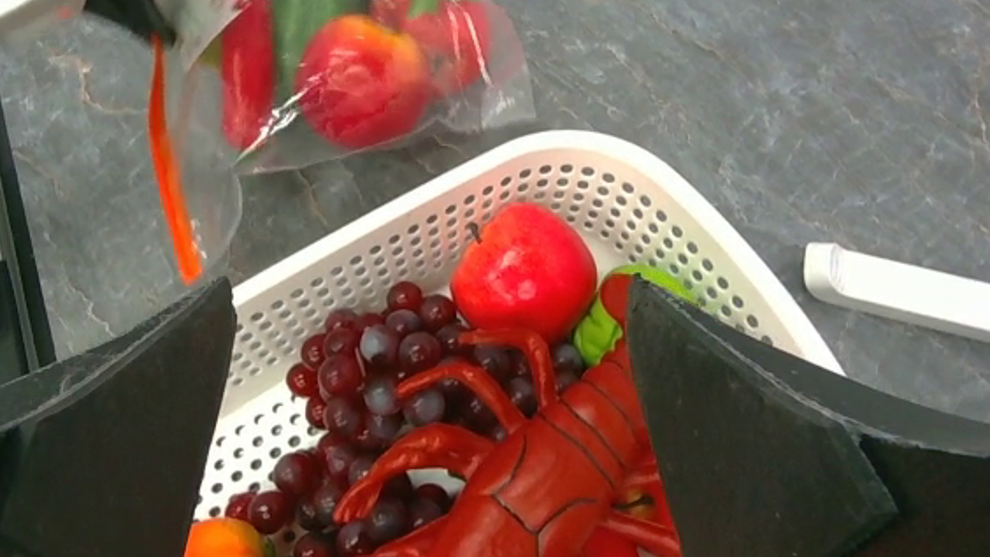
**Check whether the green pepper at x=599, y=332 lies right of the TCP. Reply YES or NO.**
YES.

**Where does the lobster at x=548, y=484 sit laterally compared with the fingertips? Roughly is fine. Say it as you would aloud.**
Right: five centimetres.

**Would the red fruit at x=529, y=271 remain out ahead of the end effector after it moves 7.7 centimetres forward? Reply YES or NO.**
YES.

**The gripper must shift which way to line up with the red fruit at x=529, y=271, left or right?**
Right.

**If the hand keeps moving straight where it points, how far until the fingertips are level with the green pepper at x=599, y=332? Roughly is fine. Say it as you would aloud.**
Ten centimetres.

